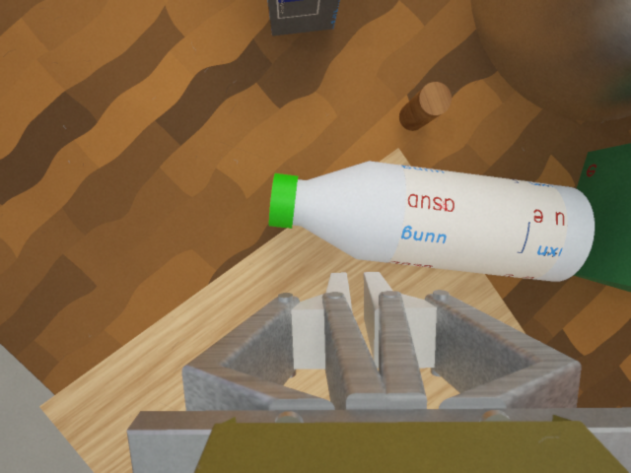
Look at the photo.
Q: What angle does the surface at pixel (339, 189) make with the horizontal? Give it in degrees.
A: approximately 35 deg
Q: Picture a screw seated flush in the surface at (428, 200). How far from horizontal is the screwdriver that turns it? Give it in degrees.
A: approximately 73 deg
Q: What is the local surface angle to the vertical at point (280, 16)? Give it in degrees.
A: approximately 0 deg
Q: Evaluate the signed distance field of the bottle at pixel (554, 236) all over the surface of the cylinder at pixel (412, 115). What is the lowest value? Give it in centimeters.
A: approximately 2.7 cm
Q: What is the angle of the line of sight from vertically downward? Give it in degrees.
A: approximately 5 deg
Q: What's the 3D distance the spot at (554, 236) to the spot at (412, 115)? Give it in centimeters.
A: approximately 10.1 cm
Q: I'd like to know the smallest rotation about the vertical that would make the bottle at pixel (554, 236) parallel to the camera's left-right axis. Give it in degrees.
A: approximately 7 deg
